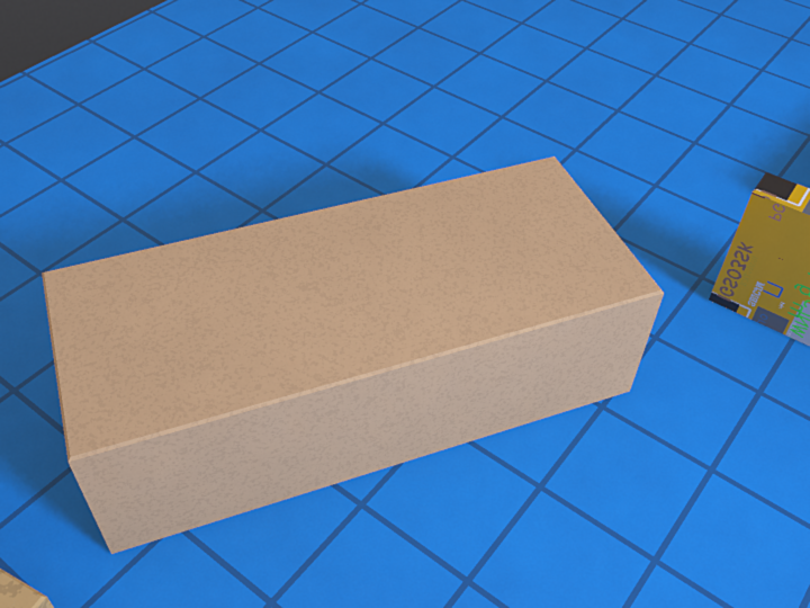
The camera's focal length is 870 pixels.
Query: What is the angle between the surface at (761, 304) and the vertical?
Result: 0 deg.
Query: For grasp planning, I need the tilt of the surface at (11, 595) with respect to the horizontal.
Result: 0 deg.
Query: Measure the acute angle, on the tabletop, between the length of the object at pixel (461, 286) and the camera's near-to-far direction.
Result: 68 deg.
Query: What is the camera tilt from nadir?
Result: 43 deg.
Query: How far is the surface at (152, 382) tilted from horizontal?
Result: 0 deg.
